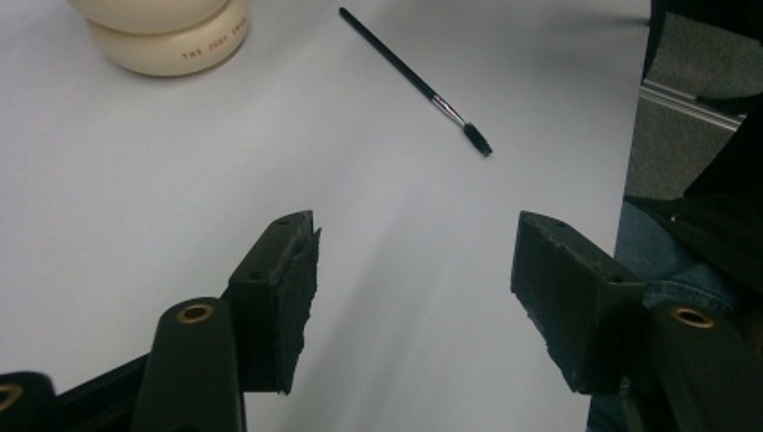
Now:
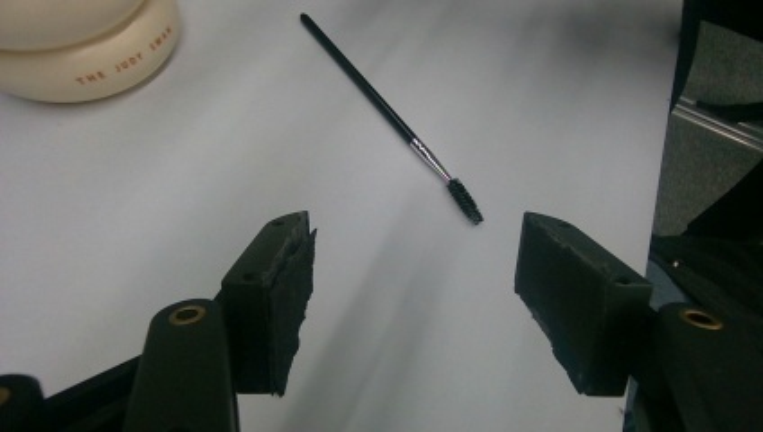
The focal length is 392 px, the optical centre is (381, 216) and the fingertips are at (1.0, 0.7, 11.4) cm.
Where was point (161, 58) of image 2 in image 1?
[237, 41]
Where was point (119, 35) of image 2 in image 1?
[212, 21]
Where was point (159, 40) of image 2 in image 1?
[238, 26]
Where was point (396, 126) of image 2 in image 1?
[420, 86]
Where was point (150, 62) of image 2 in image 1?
[229, 44]
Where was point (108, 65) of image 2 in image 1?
[203, 45]
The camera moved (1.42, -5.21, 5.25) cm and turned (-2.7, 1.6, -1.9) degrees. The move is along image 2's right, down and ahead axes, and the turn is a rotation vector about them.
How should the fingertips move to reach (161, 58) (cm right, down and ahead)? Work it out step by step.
Same point in image 1: (237, 41)
Lens distortion: small
With the camera's turn undone = (237, 41) rotated by (2.7, -1.6, 1.9) degrees = (227, 11)
Disparity in x = 227 - 161 = 66 px
Pixels from centre = 227 - 381 = -154 px
Depth = (focal length * move right - pixels from centre * move ahead) / disparity = (392 * 1.42 - (-154) * 5.25) / 66 = (556.64 - (-808.5)) / 66 = 1365.14 / 66 = 20.7 cm
Right of the camera ≈ -11.8 cm
Down from the camera ≈ -8.4 cm
Offset = (right, down, depth) - fingertips = (-11.8, -8.4, 20.7) - (1.0, 0.7, 11.4) = (-12.8, -9.1, 9.3) cm
Between the fingers? no
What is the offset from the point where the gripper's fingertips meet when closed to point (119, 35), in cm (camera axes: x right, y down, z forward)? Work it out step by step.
Same point in image 1: (212, 21)
Lens distortion: small
With the camera's turn undone = (212, 21) rotated by (2.7, -1.6, 1.9) degrees = (201, -11)
Disparity in x = 201 - 119 = 82 px
Pixels from centre = 201 - 381 = -180 px
Depth = (focal length * move right - pixels from centre * move ahead) / disparity = (392 * 1.42 - (-180) * 5.25) / 82 = (556.64 - (-945)) / 82 = 1501.64 / 82 = 18.3 cm
Right of the camera ≈ -12.4 cm
Down from the camera ≈ -8.6 cm
Offset = (right, down, depth) - fingertips = (-12.4, -8.6, 18.3) - (1.0, 0.7, 11.4) = (-13.4, -9.3, 6.9) cm
Between the fingers? no
